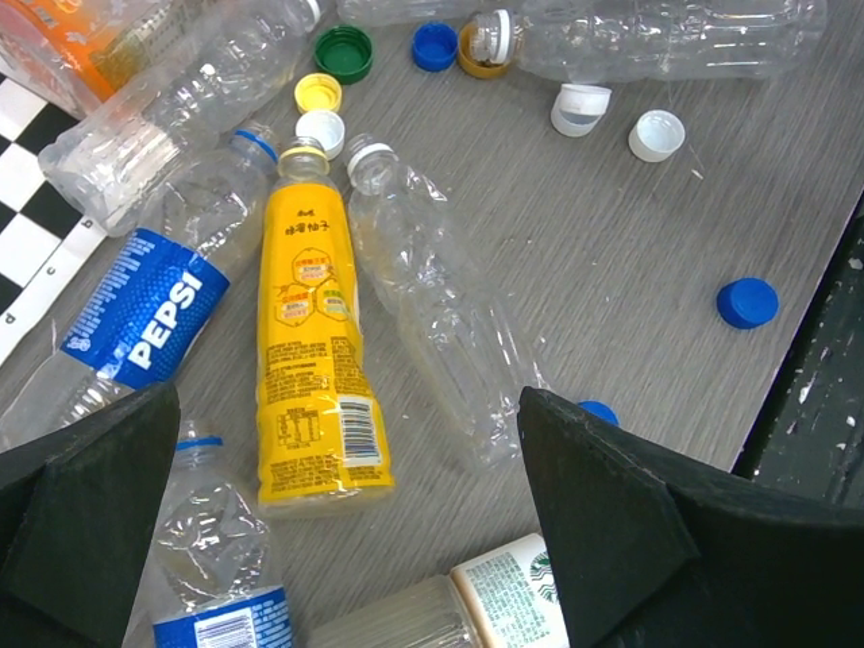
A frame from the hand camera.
Operator: After rotating the image 360 degrees, does the bottle at <462, 336> appear to the left of the blue cap at <748, 297>? Format: JSON
Robot: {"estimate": "yes"}
Operator: Which direction, left or right as seen by the camera, moves the bottle at <462, 336> horizontally farther from the blue cap at <748, 297>? Format: JSON
Robot: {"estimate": "left"}
Operator: Compared with the spot now at the image centre, does the white cap at <656, 141> slip out of the picture later or earlier when the camera turns right? Format: JSON
Robot: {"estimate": "later"}
